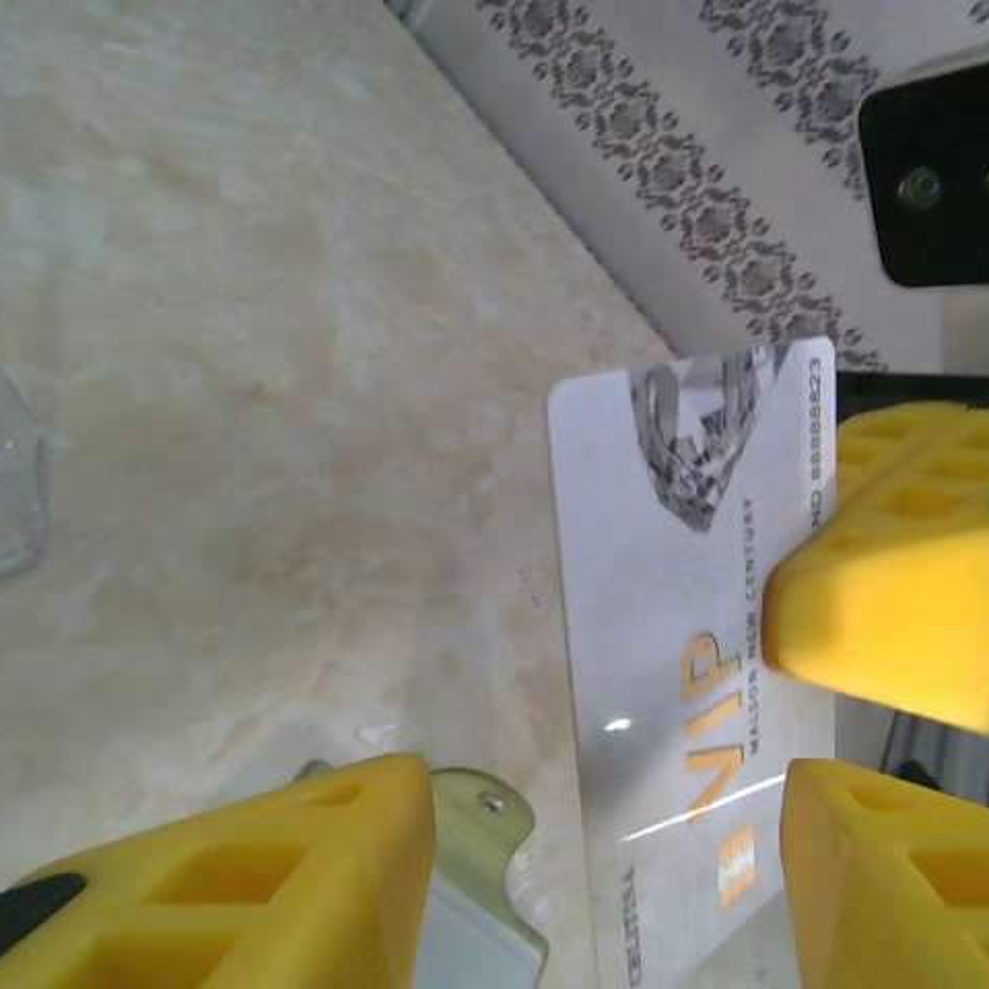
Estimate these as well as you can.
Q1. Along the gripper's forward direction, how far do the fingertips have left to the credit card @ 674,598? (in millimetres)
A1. 17mm forward.

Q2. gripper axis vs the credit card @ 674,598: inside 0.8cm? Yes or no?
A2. No.

